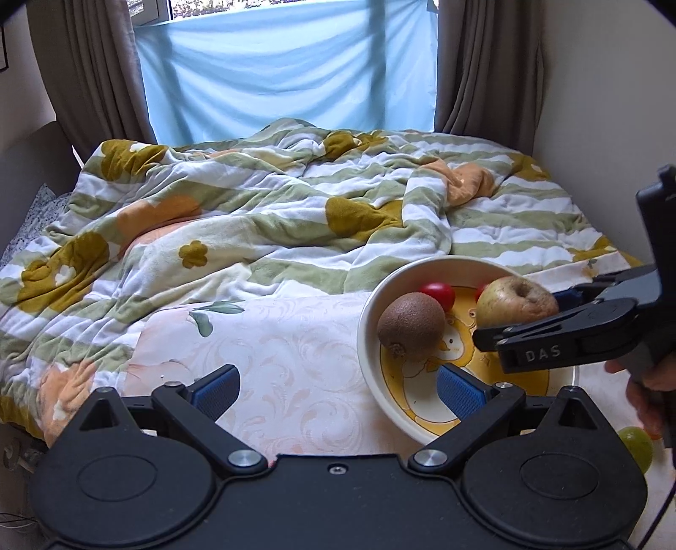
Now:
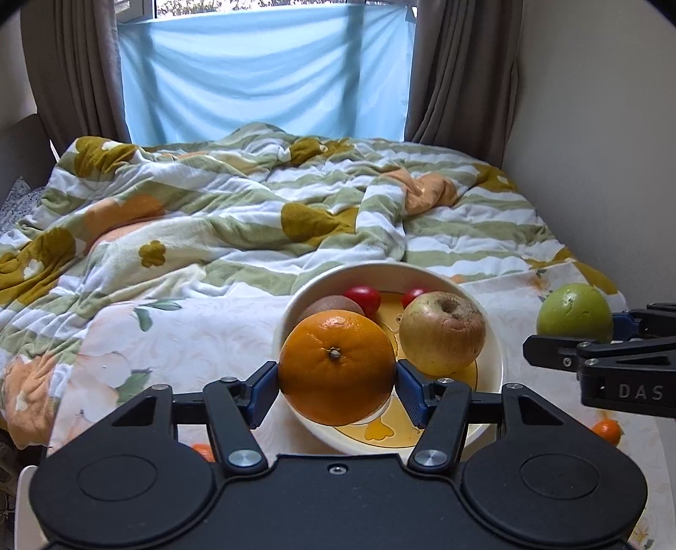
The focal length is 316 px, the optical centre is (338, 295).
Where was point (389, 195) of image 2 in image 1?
[431, 187]
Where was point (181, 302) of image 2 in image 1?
[241, 304]
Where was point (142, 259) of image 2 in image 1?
[182, 260]
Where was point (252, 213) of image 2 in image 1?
[295, 209]
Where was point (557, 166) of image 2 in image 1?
[589, 153]
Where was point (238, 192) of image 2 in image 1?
[277, 188]
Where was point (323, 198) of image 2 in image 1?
[363, 192]
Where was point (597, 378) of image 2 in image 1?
moved
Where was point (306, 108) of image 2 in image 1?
[335, 102]
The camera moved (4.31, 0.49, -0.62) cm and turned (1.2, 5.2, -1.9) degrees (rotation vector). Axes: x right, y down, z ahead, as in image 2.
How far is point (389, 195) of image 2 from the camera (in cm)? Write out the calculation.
In image 1: (431, 187)
Lens distortion: too large to triangulate
Estimated depth ≈ 72.5 cm
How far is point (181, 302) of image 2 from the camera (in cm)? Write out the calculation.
In image 1: (241, 304)
Lens distortion: too large to triangulate
Estimated depth ≈ 32.3 cm
